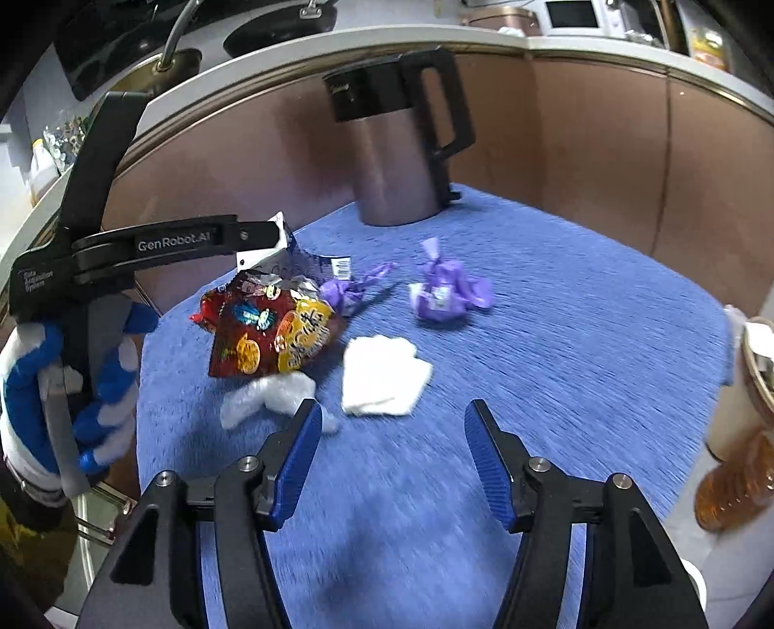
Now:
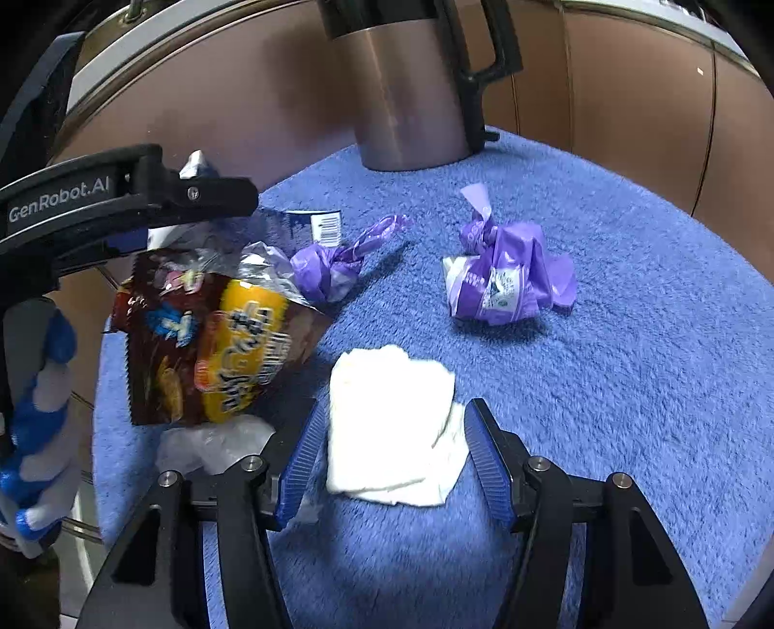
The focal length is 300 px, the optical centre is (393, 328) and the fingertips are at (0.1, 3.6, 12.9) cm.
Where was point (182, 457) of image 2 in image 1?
[245, 400]
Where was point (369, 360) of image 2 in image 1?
[367, 341]
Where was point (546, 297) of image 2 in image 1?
[466, 301]
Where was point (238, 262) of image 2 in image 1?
[296, 285]
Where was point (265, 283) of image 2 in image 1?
[316, 299]
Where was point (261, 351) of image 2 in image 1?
[315, 336]
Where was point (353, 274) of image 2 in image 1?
[358, 299]
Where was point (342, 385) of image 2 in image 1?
[352, 356]
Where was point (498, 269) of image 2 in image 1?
[437, 287]
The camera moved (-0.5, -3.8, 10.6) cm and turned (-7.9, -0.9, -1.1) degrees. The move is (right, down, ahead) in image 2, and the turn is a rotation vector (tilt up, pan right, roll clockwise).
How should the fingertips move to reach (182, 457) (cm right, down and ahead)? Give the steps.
Match in image 1: (245, 400)
Lens distortion: too large to triangulate
Depth by eye ≈ 11.7 cm
Right of the camera ≈ -11.0 cm
Down from the camera ≈ 6.7 cm
Offset = (right, down, depth) - fingertips = (-11.0, 6.7, 11.7) - (0.1, 3.6, 12.9) = (-11.1, 3.1, -1.2) cm
Between the fingers? no
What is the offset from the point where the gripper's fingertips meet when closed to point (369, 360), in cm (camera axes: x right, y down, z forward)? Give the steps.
Match in image 1: (367, 341)
Lens distortion: small
Without the rotation = (367, 341) rotated by (7.9, 0.9, 1.1) degrees = (372, 299)
Disparity in y = 299 - 360 = -61 px
Pixels from centre = 299 - 328 = -29 px
Depth = (focal length × move down - pixels from centre × move ahead) / disparity = (300 × (-3.8) - (-29) × 10.6) / (-61) = (-1140 - (-307.4)) / (-61) = -832.6 / (-61) = 13.6 cm
Right of the camera = (x - centre x) × depth / focal length = (369 - 393) × 13.6 / 300 = -1.1 cm
Down from the camera = (y - centre y) × depth / focal length = (360 - 328) × 13.6 / 300 = 1.5 cm
Offset = (right, down, depth) - fingertips = (-1.1, 1.5, 13.6) - (0.1, 3.6, 12.9) = (-1.2, -2.1, 0.7) cm
Between the fingers? no
